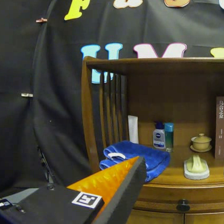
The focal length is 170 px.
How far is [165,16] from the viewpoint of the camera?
100.9 centimetres

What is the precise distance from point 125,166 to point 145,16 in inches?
49.74

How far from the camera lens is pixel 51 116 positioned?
139.1 cm

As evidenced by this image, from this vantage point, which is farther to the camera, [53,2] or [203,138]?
[53,2]

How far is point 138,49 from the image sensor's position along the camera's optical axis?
1.094 meters

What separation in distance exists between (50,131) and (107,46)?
0.904 m

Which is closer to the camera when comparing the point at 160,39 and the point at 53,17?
the point at 160,39

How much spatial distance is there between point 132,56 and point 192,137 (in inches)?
29.21

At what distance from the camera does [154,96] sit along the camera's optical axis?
2.456 ft

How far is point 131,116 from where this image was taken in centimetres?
73.0

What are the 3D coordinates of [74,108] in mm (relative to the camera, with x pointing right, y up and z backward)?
(-293, 26, -1309)

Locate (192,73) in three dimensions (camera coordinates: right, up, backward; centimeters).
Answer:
(32.1, 17.8, -62.7)

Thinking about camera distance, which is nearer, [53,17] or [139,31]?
[139,31]

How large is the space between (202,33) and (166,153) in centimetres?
95.2

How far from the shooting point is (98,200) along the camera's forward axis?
0.082 m

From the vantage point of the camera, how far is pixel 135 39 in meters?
1.102

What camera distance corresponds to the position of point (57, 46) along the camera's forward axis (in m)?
1.312
